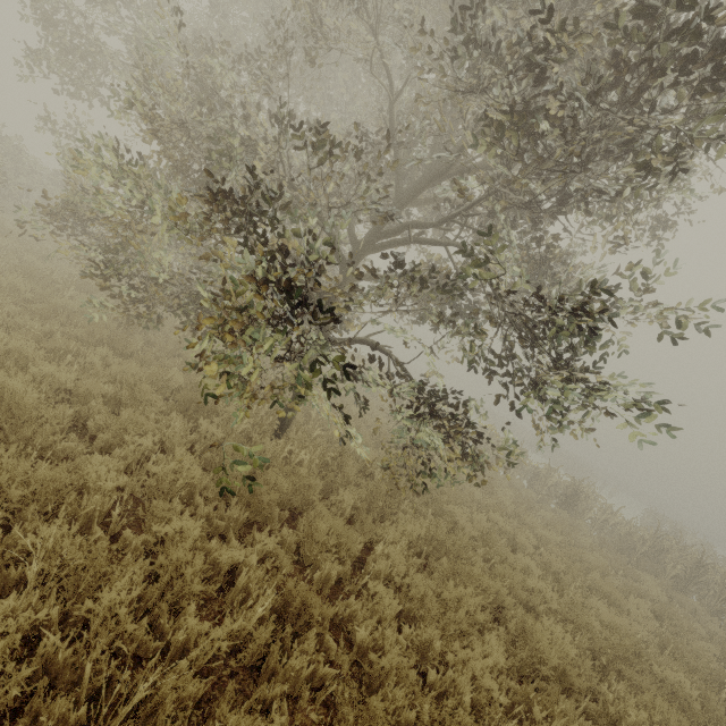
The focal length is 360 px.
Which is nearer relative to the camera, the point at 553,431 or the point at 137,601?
the point at 137,601

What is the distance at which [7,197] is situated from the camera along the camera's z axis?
15.4 m

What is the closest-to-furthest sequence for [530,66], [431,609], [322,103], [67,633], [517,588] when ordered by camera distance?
[67,633]
[530,66]
[431,609]
[517,588]
[322,103]

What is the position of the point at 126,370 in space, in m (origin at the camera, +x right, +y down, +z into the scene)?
(-4.25, 0.13, 6.52)

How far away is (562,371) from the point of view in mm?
4156

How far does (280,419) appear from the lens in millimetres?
7762

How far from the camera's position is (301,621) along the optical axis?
141 inches

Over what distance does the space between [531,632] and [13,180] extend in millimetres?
22769

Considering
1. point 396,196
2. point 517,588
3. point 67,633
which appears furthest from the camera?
point 396,196

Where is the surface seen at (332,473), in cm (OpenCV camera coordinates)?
(-57, 208, 683)

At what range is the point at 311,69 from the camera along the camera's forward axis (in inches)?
484

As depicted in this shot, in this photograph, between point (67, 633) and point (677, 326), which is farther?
point (677, 326)

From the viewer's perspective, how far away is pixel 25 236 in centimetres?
1170

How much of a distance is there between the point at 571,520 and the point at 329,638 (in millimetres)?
13318

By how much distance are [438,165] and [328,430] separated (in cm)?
658

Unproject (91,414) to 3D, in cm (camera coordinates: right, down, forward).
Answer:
(-394, 75, 527)

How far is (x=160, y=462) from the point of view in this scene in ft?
15.8

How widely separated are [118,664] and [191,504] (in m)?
2.06

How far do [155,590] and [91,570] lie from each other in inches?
20.7

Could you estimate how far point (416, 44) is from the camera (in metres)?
6.96

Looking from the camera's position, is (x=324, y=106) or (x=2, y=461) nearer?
(x=2, y=461)

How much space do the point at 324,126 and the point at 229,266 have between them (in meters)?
2.01
